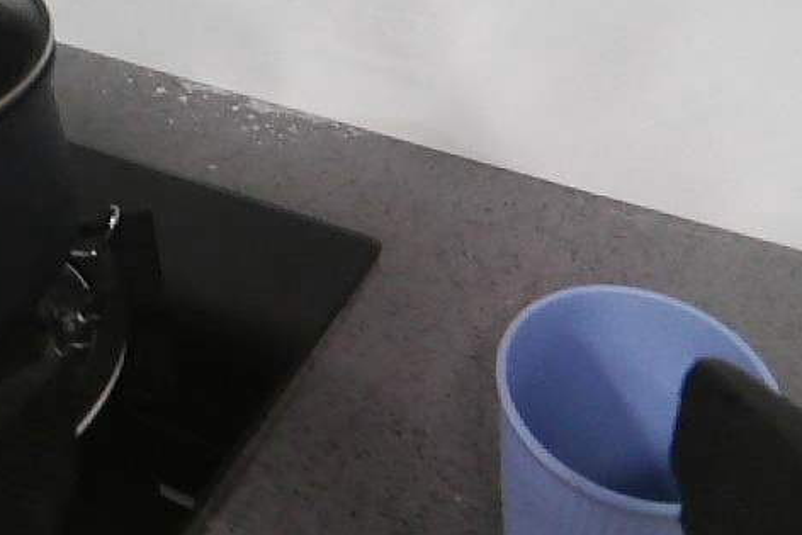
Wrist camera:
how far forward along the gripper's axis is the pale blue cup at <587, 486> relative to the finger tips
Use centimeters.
8.2 cm

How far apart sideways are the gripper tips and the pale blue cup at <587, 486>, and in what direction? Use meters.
0.051 m right

